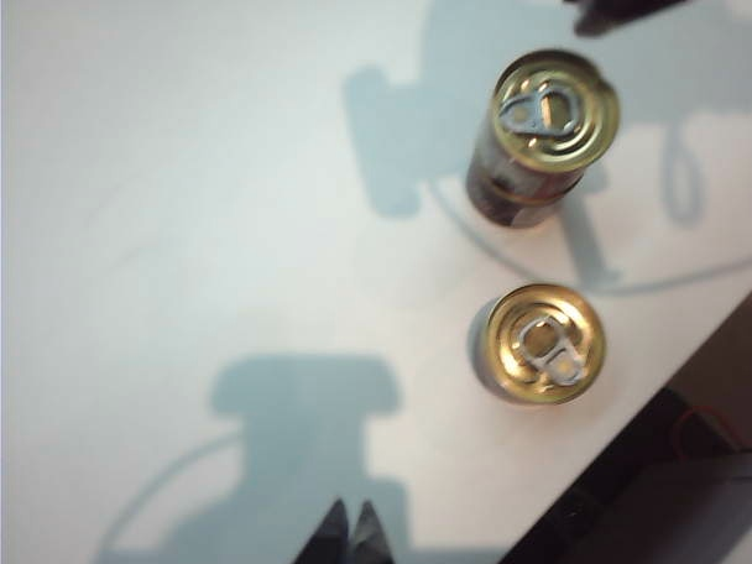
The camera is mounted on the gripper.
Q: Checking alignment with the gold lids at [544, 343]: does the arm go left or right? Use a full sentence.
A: With the gripper as reference, the gold lids at [544, 343] sits to the right.
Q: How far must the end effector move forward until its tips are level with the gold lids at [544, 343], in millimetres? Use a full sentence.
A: The gripper's remaining advance to be level with the gold lids at [544, 343] is 146mm.
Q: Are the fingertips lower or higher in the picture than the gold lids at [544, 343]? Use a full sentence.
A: The fingertips are lower in the picture.
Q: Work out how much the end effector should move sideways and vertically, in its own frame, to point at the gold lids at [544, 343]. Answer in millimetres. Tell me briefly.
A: Shift 70mm to the right and 60mm down.
